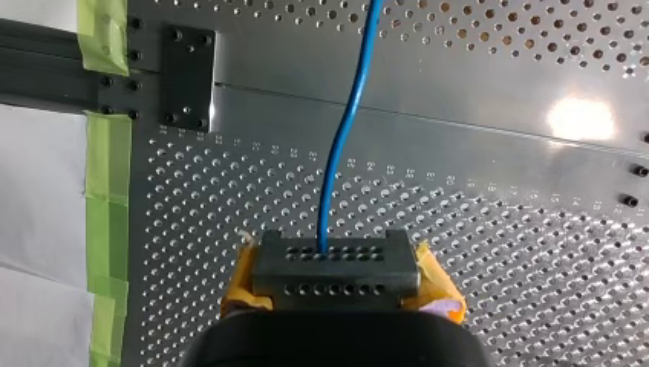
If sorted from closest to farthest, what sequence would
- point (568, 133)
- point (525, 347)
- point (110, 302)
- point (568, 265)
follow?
point (568, 133)
point (568, 265)
point (525, 347)
point (110, 302)

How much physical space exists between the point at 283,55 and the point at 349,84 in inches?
2.74

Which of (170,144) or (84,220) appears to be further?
(84,220)

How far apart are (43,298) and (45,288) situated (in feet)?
0.051

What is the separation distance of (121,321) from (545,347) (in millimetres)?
483

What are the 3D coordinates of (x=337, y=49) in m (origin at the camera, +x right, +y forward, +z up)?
(0.010, 0.438, 0.140)

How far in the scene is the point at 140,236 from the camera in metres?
0.521

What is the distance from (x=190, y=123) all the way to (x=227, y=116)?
38 mm

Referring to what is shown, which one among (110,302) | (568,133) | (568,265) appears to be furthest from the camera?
(110,302)

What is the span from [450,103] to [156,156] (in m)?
0.307

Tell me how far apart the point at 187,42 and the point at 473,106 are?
282mm

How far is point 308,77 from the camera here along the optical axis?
449mm

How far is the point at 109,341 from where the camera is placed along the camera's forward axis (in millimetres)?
567

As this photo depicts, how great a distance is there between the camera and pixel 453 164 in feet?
1.484

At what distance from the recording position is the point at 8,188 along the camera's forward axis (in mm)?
528

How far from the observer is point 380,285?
0.111 meters

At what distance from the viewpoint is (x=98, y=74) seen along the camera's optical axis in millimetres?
480

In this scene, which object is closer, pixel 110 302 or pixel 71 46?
pixel 71 46

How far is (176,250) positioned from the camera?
0.520m

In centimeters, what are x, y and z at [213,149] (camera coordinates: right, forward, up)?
(-11.8, 48.2, 5.0)

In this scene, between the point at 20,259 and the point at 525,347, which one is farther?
the point at 20,259

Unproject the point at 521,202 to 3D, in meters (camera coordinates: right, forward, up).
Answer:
(0.191, 0.453, -0.006)

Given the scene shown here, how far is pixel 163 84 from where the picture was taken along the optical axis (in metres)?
0.469
